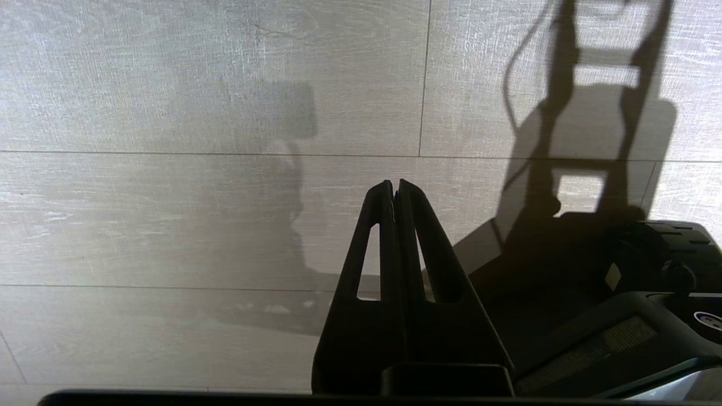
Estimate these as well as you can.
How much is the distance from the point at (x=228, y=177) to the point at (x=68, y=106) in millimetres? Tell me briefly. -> roughly 192 millimeters
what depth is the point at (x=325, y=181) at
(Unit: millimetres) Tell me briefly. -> Estimated at 443 millimeters.
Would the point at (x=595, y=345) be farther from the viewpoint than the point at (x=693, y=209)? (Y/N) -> N
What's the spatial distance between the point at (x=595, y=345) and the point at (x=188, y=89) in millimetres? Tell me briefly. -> Looks like 461 millimeters.
